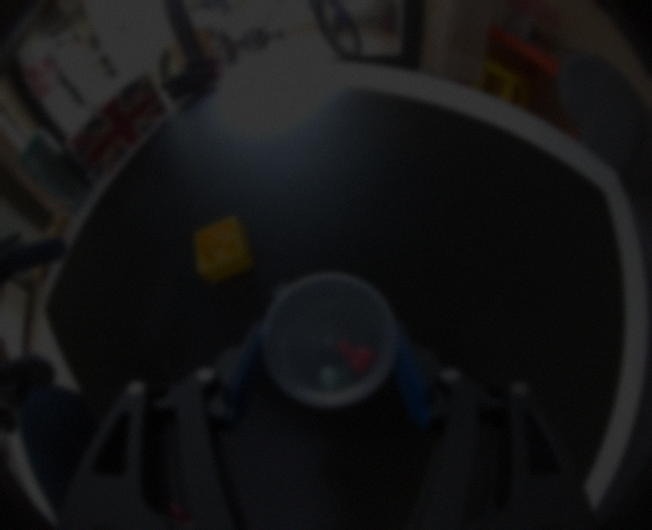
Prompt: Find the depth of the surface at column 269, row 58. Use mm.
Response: About 1042 mm.

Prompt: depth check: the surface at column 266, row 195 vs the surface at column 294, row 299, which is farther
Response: The surface at column 266, row 195.

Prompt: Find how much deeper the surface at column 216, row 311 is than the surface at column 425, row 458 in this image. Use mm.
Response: About 51 mm.

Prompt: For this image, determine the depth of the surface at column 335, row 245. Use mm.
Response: About 161 mm.

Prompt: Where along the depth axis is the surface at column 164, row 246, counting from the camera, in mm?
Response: About 180 mm.

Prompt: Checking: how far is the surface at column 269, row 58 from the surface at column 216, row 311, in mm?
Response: About 1517 mm.

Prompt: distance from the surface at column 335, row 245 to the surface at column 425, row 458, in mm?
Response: About 143 mm.

